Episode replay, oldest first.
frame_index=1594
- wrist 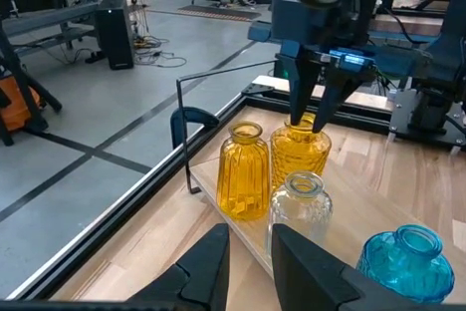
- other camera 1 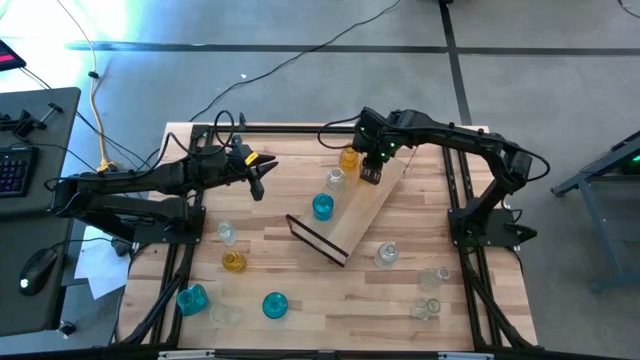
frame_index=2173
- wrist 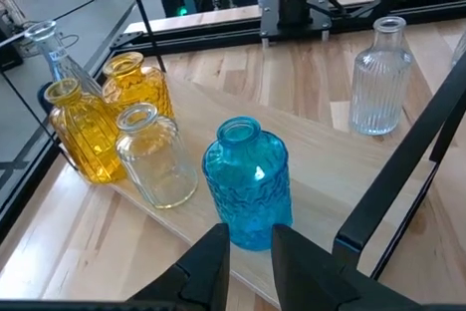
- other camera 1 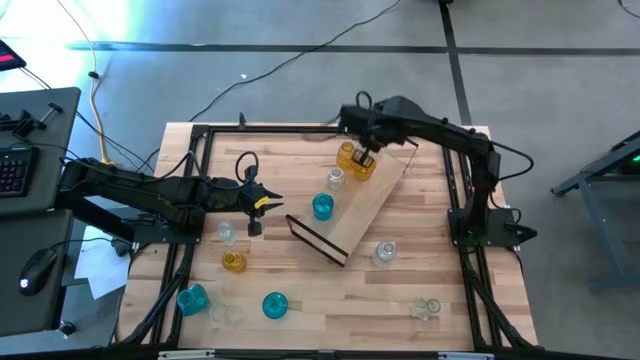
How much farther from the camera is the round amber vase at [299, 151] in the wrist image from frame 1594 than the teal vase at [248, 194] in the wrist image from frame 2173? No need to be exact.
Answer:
0.13 m
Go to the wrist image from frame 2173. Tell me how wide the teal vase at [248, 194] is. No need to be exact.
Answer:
0.06 m
